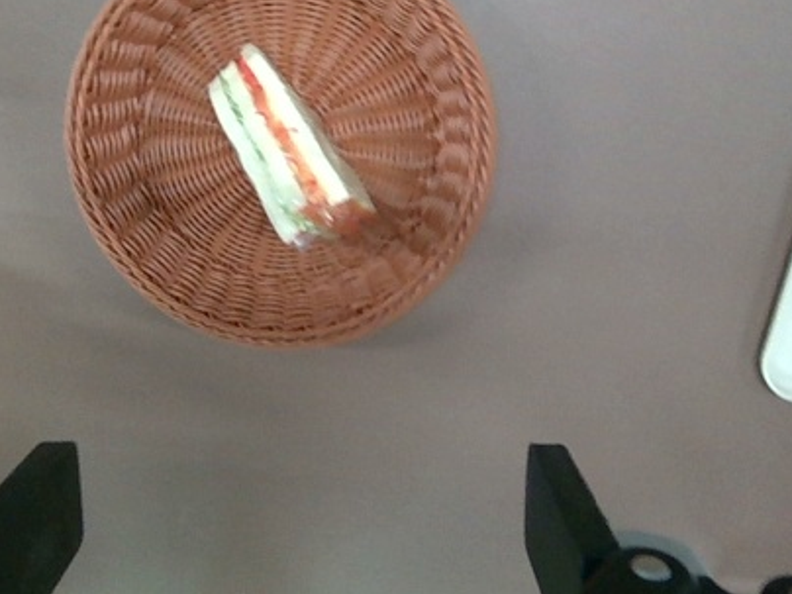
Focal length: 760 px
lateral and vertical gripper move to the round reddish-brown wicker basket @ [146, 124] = Left by 0.147 m; up by 0.050 m
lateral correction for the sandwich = Left
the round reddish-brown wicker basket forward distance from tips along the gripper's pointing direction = 0.409 m
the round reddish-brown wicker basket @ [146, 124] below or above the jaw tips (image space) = Above
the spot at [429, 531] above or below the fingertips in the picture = Below
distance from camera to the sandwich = 0.477 m
